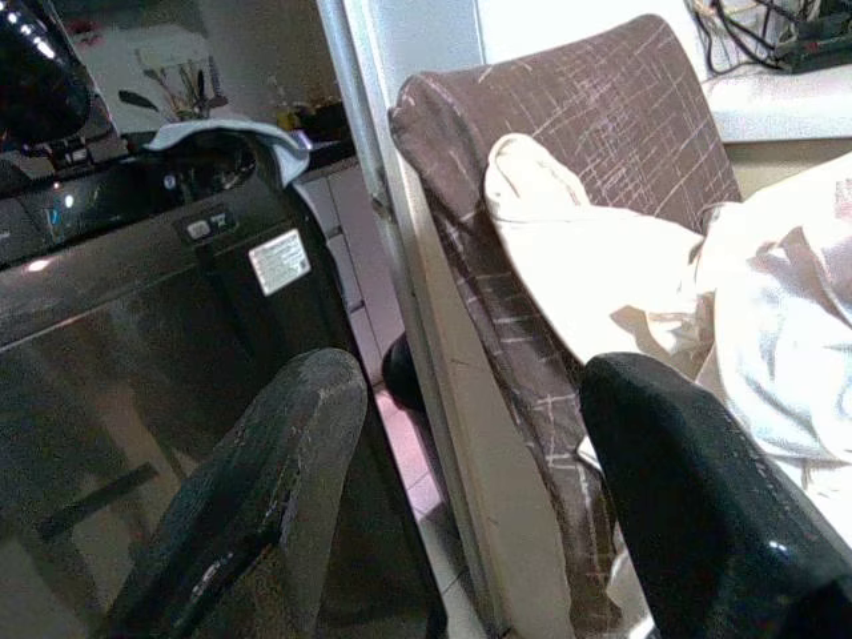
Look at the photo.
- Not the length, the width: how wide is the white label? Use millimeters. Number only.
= 56
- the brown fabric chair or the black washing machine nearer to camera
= brown fabric chair
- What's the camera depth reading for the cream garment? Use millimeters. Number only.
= 334
